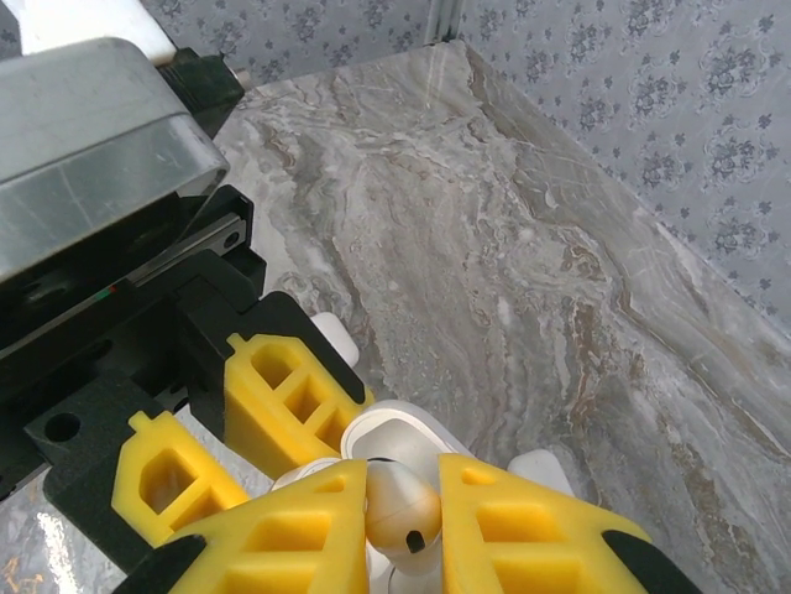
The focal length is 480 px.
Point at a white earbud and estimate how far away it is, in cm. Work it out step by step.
Location: (397, 503)
Opposite edges: (401, 569), (405, 465)
Size in the image = √((405 - 401)² + (569 - 465)²) = 104 px
True size ≈ 1.8 cm
Distance = focal length × true size / size in the image = 480 × 1.8 / 104 = 8.3 cm
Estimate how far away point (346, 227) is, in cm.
52.4
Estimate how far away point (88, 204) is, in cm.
5.9
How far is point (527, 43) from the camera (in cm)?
68.1
